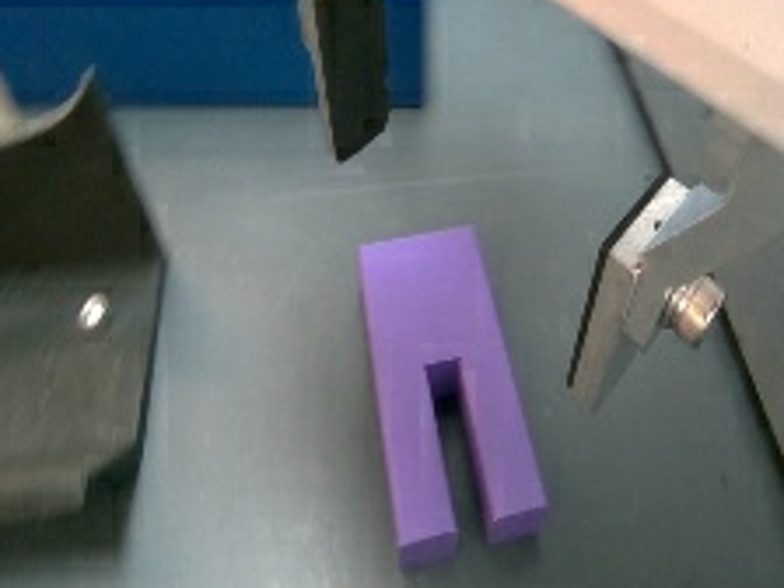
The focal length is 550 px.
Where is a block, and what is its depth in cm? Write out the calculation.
Position in the image: (435, 330)
Edges: (378, 408), (512, 382)
Size in pixels = √((512 - 378)² + (408 - 382)²) = 136 px
Actual size ≈ 5.1 cm
Distance = focal length × actual size / size in pixels = 550 × 5.1 / 136 = 20.6 cm
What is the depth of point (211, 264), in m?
0.25
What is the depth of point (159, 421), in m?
0.22
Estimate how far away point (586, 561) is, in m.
0.20
